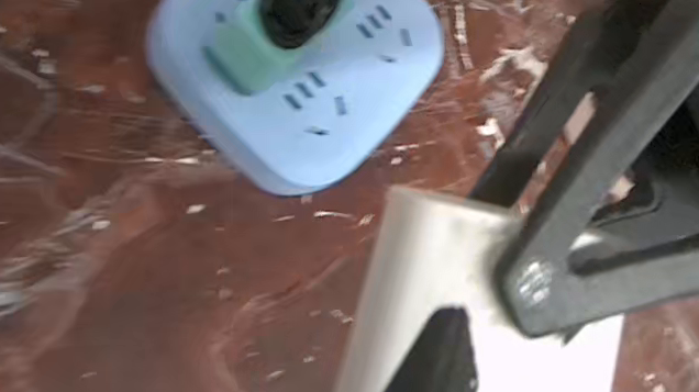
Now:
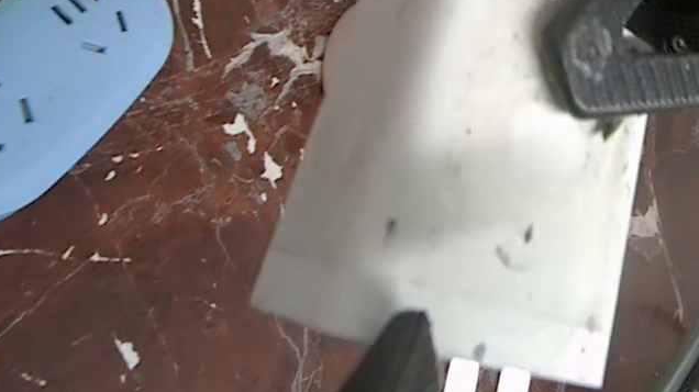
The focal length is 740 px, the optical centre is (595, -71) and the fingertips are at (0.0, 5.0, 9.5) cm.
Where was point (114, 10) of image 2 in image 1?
[401, 28]
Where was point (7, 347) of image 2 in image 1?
[325, 287]
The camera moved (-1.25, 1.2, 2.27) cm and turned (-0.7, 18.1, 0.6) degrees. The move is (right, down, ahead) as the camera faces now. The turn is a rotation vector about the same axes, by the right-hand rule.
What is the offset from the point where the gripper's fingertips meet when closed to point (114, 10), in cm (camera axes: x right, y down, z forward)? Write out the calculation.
In image 1: (401, 28)
Lens distortion: small, but non-square pixels can throw off triangulation
Depth ≈ 26.9 cm
Right of the camera = (x - centre x) × depth / focal length = (114 - 595) × 26.9 / 740 = -17.5 cm
Down from the camera = (y - centre y) × depth / focal length = (10 - (-71)) × 26.9 / 740 = 2.9 cm
From the fingertips = (right, down, depth) - fingertips = (-17.5, 2.9, 26.9) - (0.0, 5.0, 9.5) = (-17.5, -2.1, 17.4) cm
Between the fingers? no
